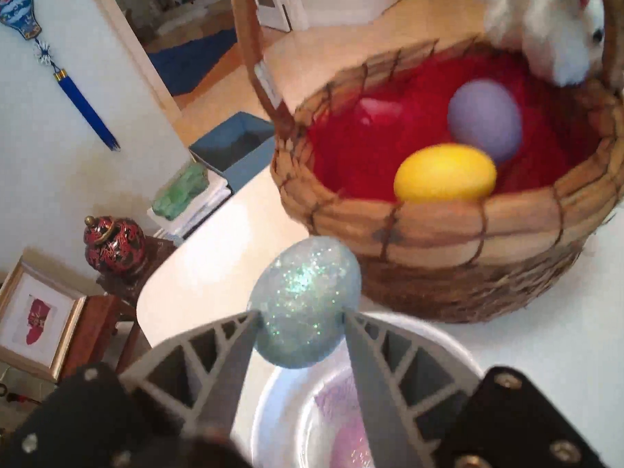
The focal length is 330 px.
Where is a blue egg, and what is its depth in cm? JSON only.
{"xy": [303, 291], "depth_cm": 12.0}
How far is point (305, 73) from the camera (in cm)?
249.9
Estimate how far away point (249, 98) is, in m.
2.516
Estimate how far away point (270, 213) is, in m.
0.380
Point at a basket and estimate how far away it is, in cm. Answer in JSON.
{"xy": [453, 260], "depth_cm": 15.2}
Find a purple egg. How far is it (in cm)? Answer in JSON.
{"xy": [483, 111], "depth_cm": 18.1}
